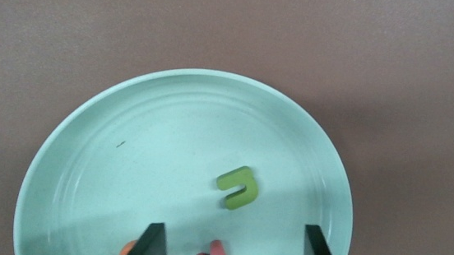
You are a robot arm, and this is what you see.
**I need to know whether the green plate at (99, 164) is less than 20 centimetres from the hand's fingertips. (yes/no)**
yes

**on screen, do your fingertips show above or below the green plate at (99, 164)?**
below

